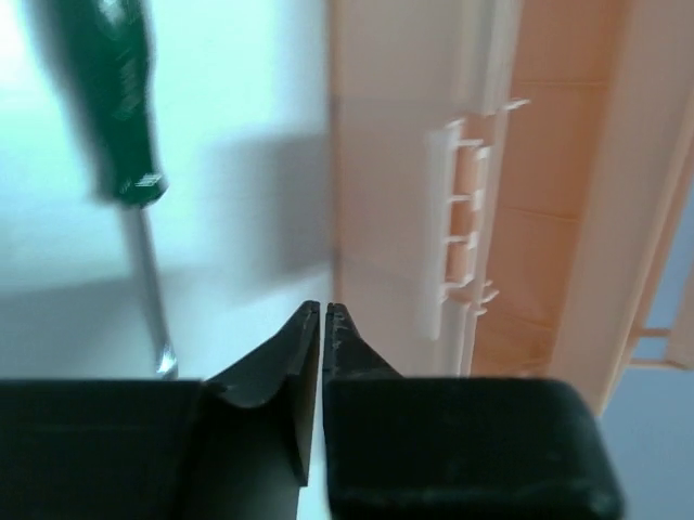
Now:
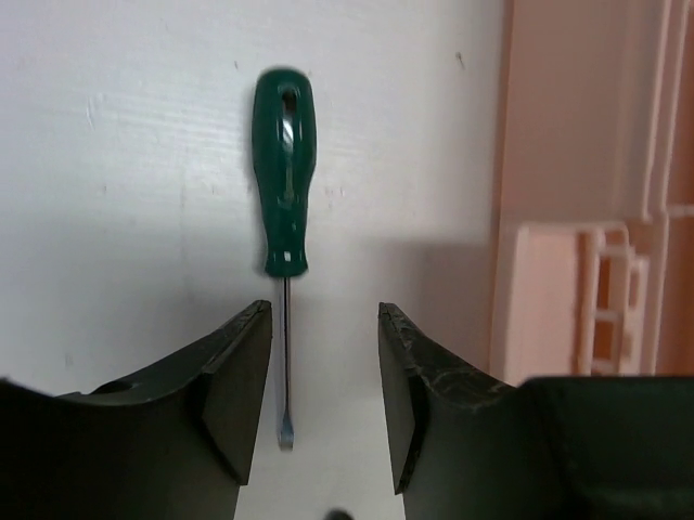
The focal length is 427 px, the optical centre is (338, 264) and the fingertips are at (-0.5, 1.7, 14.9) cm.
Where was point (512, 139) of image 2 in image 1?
[348, 21]
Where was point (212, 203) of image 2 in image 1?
[20, 116]
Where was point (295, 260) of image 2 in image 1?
[152, 183]
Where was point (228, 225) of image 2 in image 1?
[39, 144]
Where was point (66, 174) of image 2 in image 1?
out of view
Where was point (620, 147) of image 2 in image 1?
[465, 47]
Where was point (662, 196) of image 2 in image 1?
[497, 94]
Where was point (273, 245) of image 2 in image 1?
[122, 169]
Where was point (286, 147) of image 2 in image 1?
[116, 38]
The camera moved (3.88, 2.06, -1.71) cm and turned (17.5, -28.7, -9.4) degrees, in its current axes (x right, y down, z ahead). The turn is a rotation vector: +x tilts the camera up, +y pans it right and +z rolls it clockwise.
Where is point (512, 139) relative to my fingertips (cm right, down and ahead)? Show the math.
In image 1: (348, 21)
Lens distortion: small
Corrected for the turn = (348, 21) rotated by (-17.5, 28.7, 9.4) degrees = (603, 172)
Disparity in x = 603 - 512 = 91 px
Pixels from centre = 603 - 338 = 265 px
Depth = (focal length · move right - pixels from centre · move ahead) / disparity = (427 · 3.88 - 265 · (-1.71)) / 91 = (1656.76 - (-453.15)) / 91 = 2109.91 / 91 = 23.2 cm
Right of the camera = (x - centre x) · depth / focal length = (512 - 338) · 23.2 / 427 = 9.5 cm
Down from the camera = (y - centre y) · depth / focal length = (139 - 264) · 23.2 / 427 = -6.8 cm
From the fingertips = (right, down, depth) - fingertips = (9.5, -6.8, 23.2) - (-0.5, 1.7, 14.9) = (10.0, -8.5, 8.3) cm
If I closed now, would that point be between the fingertips? no
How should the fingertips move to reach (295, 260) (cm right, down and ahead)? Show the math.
In image 1: (152, 183)
Lens distortion: small
Corrected for the turn = (152, 183) rotated by (-17.5, 28.7, 9.4) degrees = (382, 308)
Disparity in x = 382 - 295 = 87 px
Pixels from centre = 382 - 338 = 44 px
Depth = (focal length · move right - pixels from centre · move ahead) / disparity = (427 · 3.88 - 44 · (-1.71)) / 87 = (1656.76 - (-75.24)) / 87 = 1732 / 87 = 19.9 cm
Right of the camera = (x - centre x) · depth / focal length = (295 - 338) · 19.9 / 427 = -2.0 cm
Down from the camera = (y - centre y) · depth / focal length = (260 - 264) · 19.9 / 427 = -0.2 cm
From the fingertips = (right, down, depth) - fingertips = (-2.0, -0.2, 19.9) - (-0.5, 1.7, 14.9) = (-1.5, -1.9, 5.0) cm
If I closed now, would that point be between the fingertips? no
